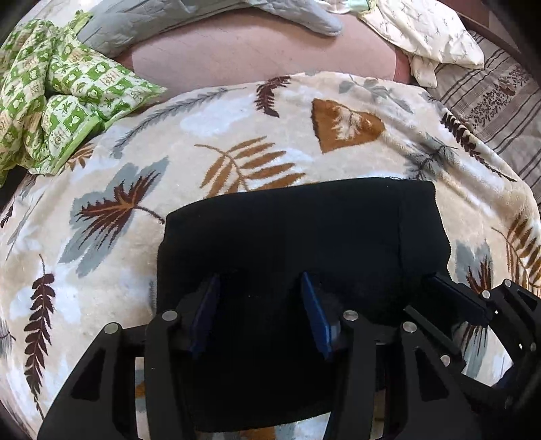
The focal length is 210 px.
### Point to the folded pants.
(304,237)

